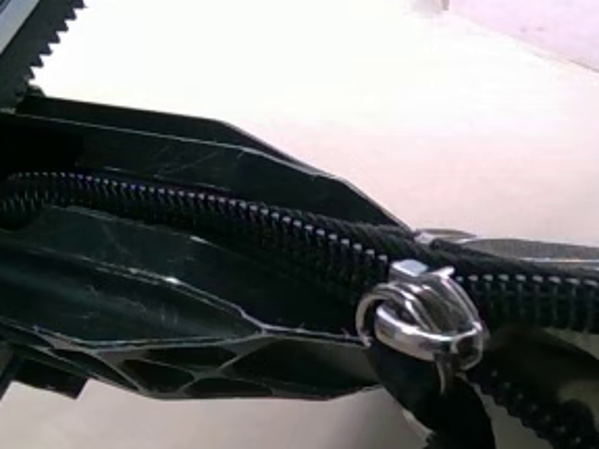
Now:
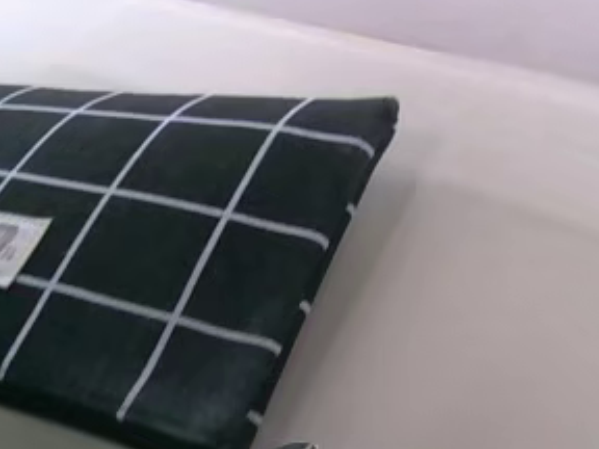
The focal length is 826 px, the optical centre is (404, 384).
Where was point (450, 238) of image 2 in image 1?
out of view
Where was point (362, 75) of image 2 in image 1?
out of view
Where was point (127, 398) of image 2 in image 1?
out of view
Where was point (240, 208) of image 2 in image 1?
out of view
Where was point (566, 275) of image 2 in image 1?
out of view
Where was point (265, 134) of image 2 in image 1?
out of view
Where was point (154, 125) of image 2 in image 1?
out of view
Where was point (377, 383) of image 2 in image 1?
out of view
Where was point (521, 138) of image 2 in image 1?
out of view
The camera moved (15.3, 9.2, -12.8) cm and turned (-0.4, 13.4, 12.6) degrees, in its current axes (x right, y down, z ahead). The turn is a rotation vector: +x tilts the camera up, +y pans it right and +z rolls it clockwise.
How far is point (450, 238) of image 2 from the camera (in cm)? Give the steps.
In image 1: out of view, so can't triangulate
Estimated depth: about 23.4 cm
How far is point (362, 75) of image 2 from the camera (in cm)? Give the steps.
In image 1: out of view, so can't triangulate
Estimated depth: about 28.5 cm
